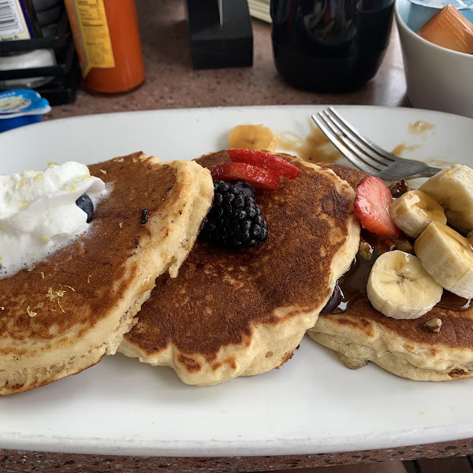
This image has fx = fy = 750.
Which of these is closer to the viewer: the blackberry or the spot at [121, 86]?
Options: the spot at [121, 86] | the blackberry
the blackberry

So how far away from us is the sliced strawberry near [265, 162] in this picture?
Options: 35.9 centimeters | 24.1 centimeters
35.9 centimeters

What is the range offset of the silver fork near [367, 150] behind the pancake near [251, 286]?
Options: 8.7 centimeters | 14.4 centimeters
8.7 centimeters

I want to know how far the banana slice near [401, 286] is from the camera.
Options: 15.0 centimeters | 32.1 centimeters | 7.0 centimeters | 3.3 centimeters
32.1 centimeters

Checking: how far is the spot at [359, 132] from my camera right now?
Options: 199.2 centimeters | 42.4 centimeters | 91.9 centimeters
42.4 centimeters

dist the silver fork near [367, 150] to the banana slice near [401, 286]?
Options: 24.4 centimeters | 11.2 centimeters | 53.1 centimeters
11.2 centimeters

Work out how far the spot at [350, 240] is from the camera's viewpoint.
Options: 48.4 centimeters | 33.3 centimeters
33.3 centimeters

